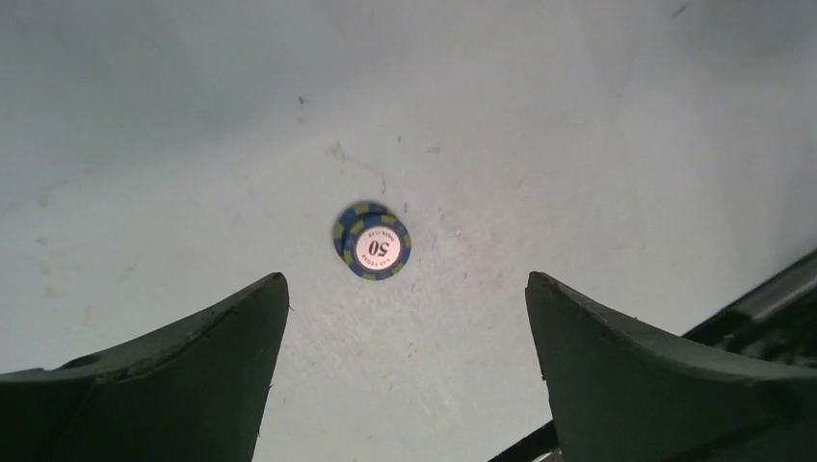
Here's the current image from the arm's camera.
how far in front of the tool tip is the blue disc at (379, 240), along the approach
Measure in millimeters. Roughly is fine.
Answer: roughly 67 millimetres
How far must the arm move sideways so the gripper is aligned with the blue disc at (379, 240) in millimeters? Roughly is fine.
Answer: 16 millimetres to the left
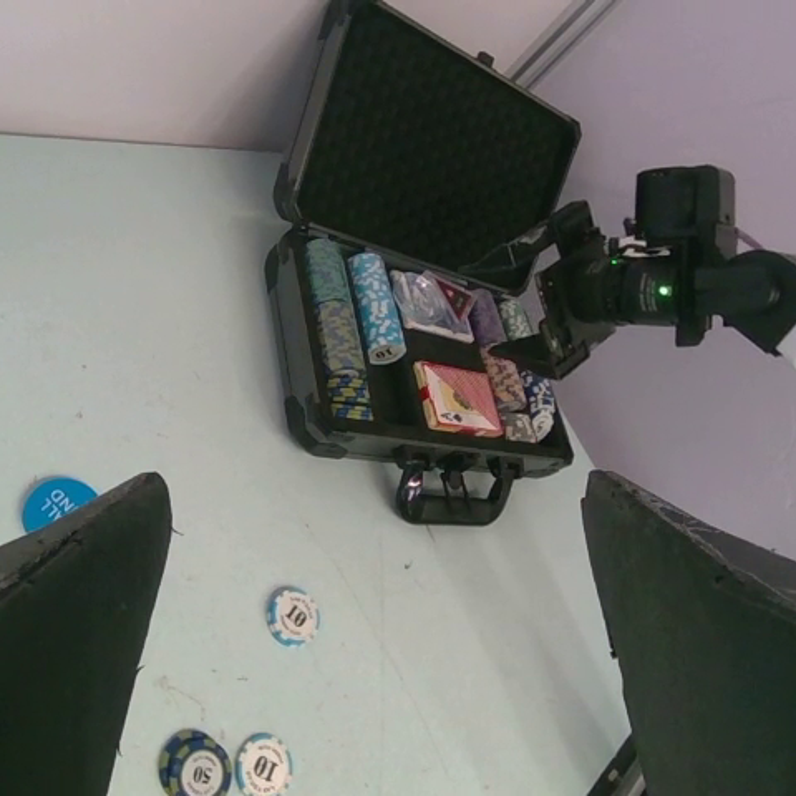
how far in front of the tool tip is the blue disc at (48, 498), along the approach
Measure in millimeters. Roughly is fine.
Answer: roughly 159 millimetres
How far must the arm move sideways so the gripper is aligned with the blue disc at (48, 498) in millimeters? Roughly is fine.
Answer: 210 millimetres to the left
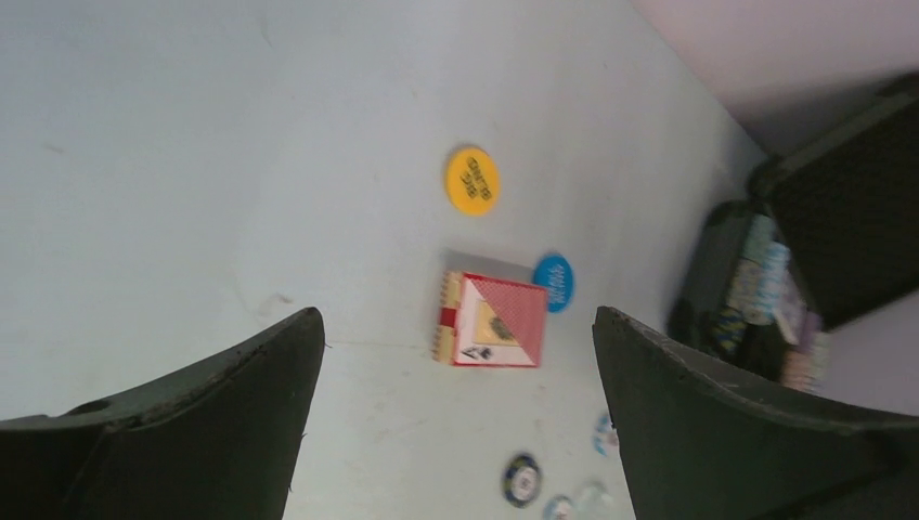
how far in front of the tool tip is the yellow BIG BLIND disc, along the approach
Measure in millimeters. Roughly is fine.
Answer: roughly 186 millimetres
How far must the arm move sideways so the gripper is aligned with the yellow BIG BLIND disc in millimeters? Roughly is fine.
Answer: 11 millimetres to the right
